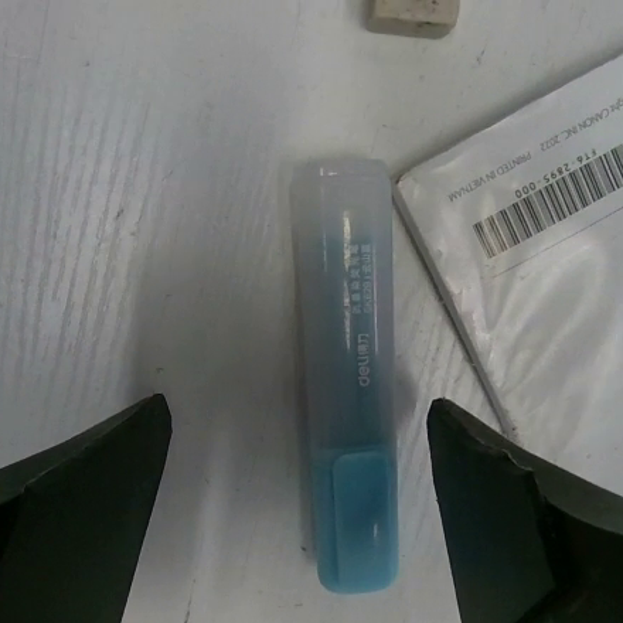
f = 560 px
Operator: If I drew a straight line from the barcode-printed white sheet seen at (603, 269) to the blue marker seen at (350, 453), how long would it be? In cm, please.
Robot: 8.6
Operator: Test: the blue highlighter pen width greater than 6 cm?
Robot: No
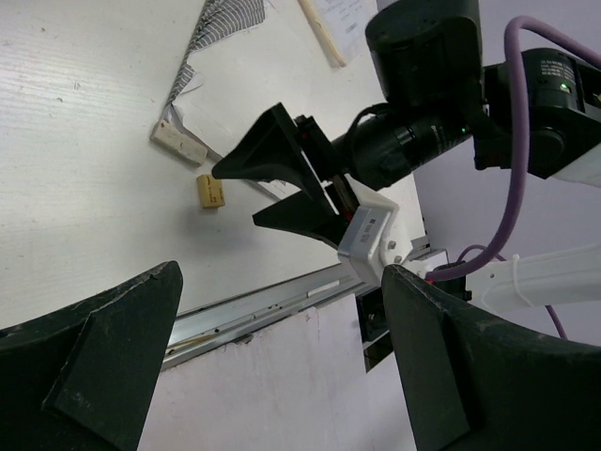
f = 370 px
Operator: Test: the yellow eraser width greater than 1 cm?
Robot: Yes
